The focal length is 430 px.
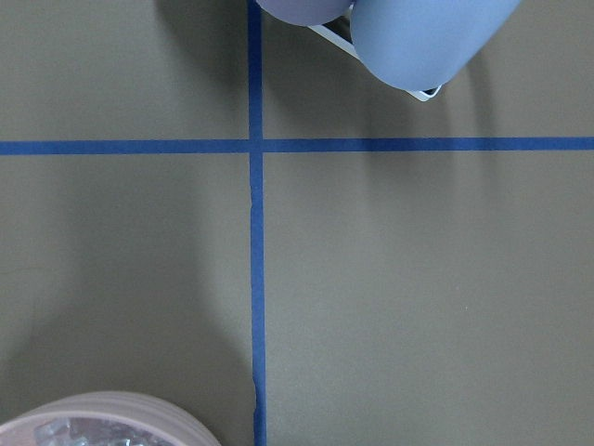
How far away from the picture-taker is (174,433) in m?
0.262

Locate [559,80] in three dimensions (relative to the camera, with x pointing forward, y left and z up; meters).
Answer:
(0.329, -0.201, 0.109)

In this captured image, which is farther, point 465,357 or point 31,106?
point 465,357

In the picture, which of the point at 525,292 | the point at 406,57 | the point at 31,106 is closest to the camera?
the point at 406,57

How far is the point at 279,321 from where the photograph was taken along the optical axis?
1.092ft

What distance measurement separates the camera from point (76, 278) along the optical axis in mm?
324

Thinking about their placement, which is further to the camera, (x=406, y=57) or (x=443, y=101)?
(x=443, y=101)

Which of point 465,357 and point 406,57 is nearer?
point 406,57

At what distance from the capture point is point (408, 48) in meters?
0.226

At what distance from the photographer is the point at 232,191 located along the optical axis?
325 millimetres

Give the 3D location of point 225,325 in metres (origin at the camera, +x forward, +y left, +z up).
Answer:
(0.331, 0.056, -0.080)

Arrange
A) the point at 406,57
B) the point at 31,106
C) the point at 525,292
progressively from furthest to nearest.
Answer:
1. the point at 525,292
2. the point at 31,106
3. the point at 406,57

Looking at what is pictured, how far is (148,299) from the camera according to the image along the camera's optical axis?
0.327 m

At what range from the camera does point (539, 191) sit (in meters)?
0.334

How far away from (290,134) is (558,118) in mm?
207

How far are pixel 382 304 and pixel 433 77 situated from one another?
0.565 ft

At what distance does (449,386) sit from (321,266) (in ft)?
0.464

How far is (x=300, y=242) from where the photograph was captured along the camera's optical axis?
0.329m

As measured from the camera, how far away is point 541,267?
1.111 feet

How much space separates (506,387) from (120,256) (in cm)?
32.1

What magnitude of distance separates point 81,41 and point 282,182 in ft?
0.588

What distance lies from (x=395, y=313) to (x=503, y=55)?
0.703 ft

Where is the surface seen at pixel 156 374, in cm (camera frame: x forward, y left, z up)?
(33.1, 10.9, -11.8)
